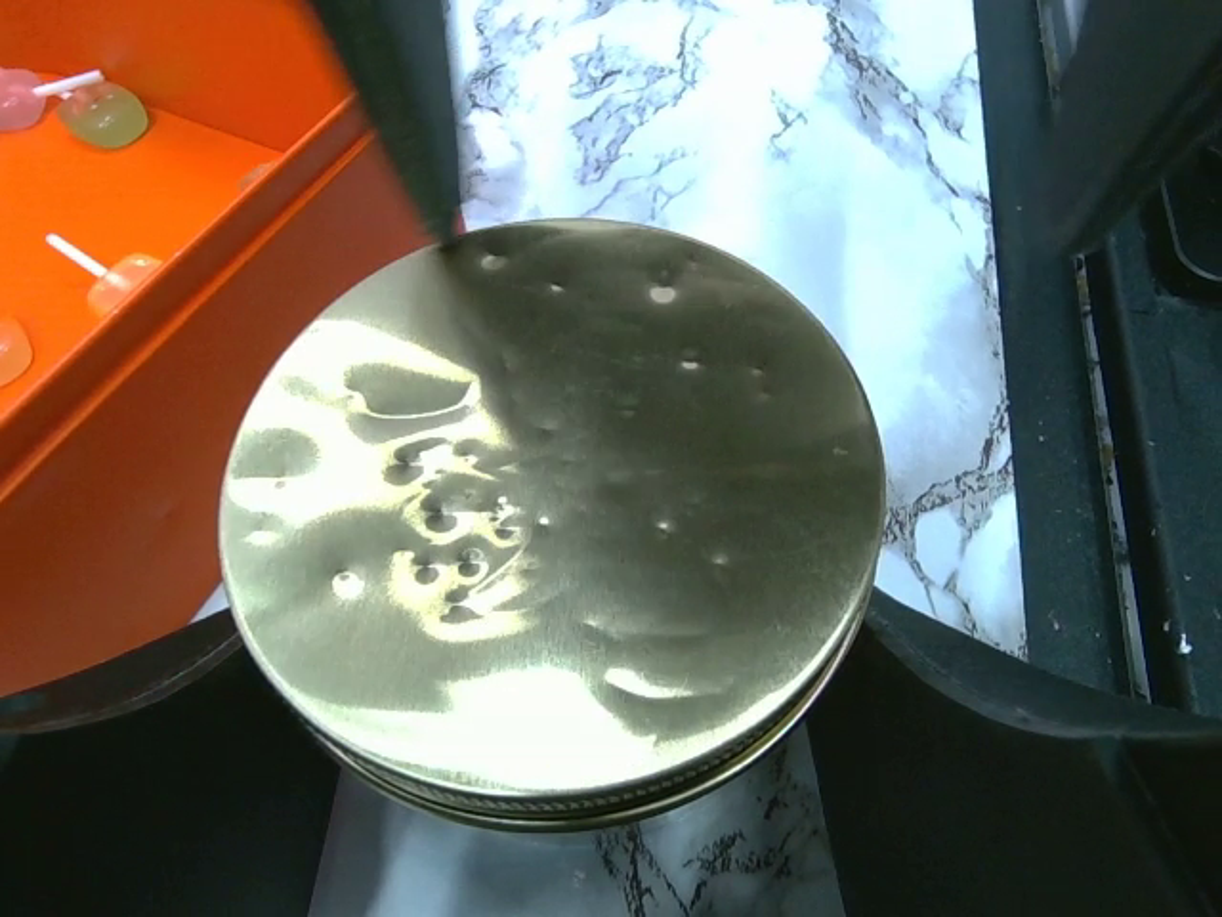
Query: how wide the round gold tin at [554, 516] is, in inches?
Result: 3.0 inches.
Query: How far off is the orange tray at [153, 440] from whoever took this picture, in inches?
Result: 4.9 inches.
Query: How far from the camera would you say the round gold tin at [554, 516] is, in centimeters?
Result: 8.6 centimeters.
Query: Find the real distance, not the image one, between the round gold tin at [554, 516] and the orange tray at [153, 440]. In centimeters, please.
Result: 8.1 centimeters.
